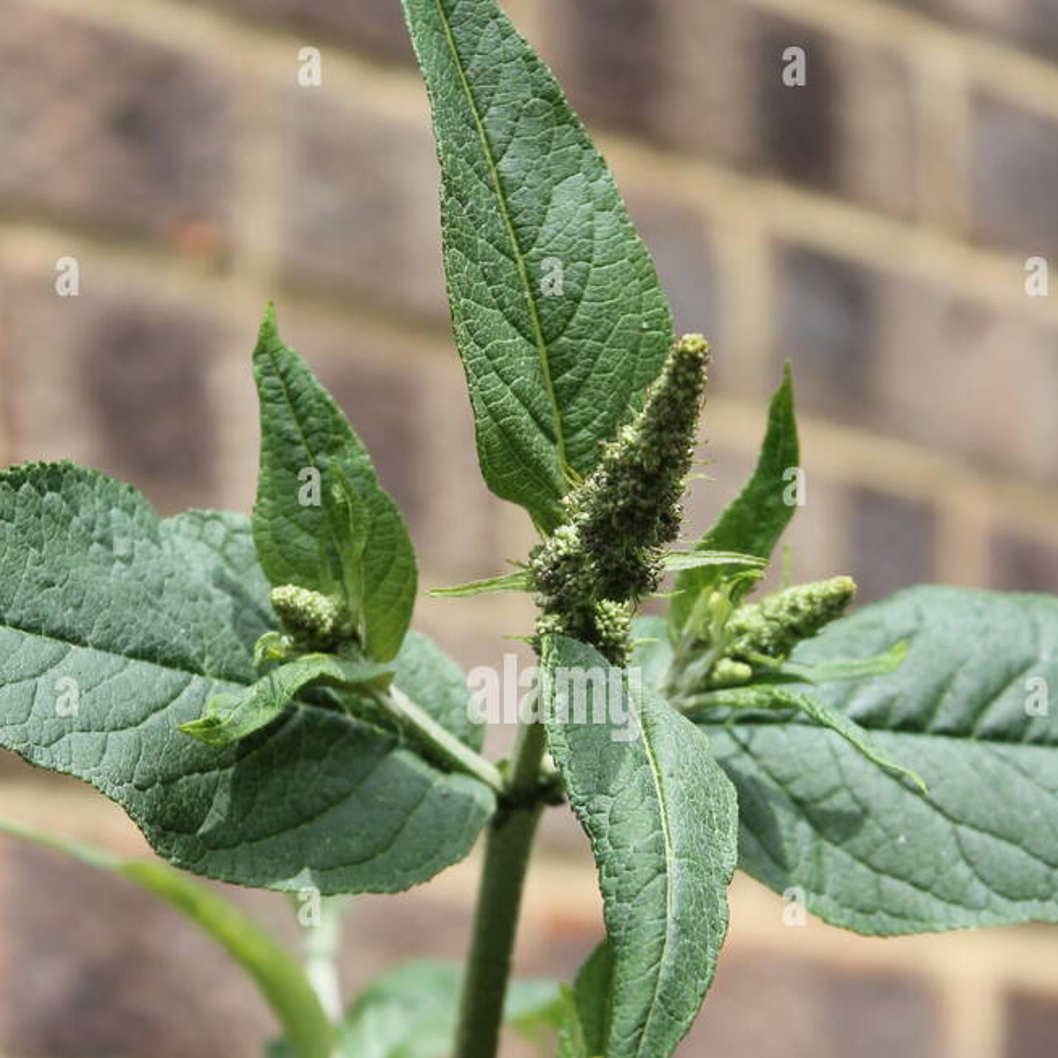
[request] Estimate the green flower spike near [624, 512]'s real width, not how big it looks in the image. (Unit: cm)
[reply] Something like 1.4 cm.
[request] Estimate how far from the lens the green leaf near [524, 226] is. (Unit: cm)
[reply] Approximately 42.5 cm.
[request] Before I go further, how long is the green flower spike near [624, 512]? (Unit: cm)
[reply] 4.0 cm or so.
